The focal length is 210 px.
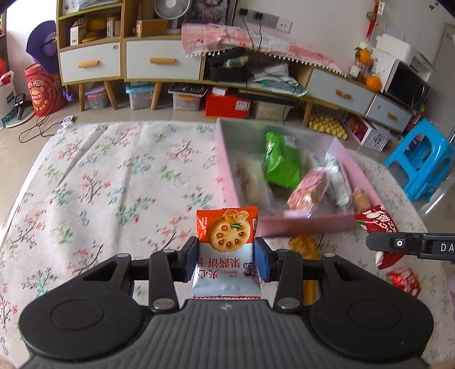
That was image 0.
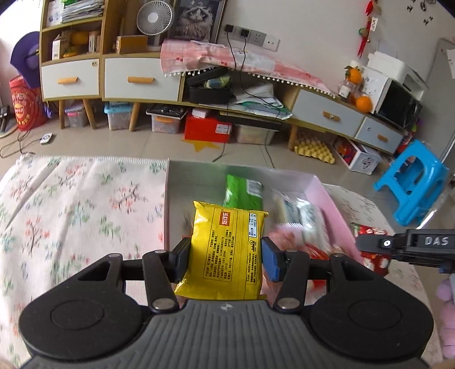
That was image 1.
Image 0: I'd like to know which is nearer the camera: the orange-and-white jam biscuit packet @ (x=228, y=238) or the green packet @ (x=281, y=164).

The closer one is the orange-and-white jam biscuit packet.

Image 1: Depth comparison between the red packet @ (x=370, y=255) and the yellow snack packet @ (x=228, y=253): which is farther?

It would be the red packet.

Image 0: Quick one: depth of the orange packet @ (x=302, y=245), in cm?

Somewhere near 23.3 centimeters.

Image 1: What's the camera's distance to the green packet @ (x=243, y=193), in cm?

Depth: 26.7 centimeters.

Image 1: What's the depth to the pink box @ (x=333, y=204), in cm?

Estimated at 30.7 centimeters.

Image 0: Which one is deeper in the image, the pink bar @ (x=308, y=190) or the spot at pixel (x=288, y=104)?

The spot at pixel (x=288, y=104) is more distant.

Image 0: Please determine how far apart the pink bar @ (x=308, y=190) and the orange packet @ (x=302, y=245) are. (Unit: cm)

Best guess: 7.1 centimeters.

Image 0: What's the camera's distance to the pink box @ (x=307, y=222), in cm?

Looks like 23.7 centimeters.

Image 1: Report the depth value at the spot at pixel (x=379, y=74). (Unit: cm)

The camera is 84.4 centimeters from the spot at pixel (x=379, y=74).

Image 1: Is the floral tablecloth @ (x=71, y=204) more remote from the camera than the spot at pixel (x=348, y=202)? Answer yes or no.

No

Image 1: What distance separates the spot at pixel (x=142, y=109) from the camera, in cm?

Roughly 95.9 centimeters.

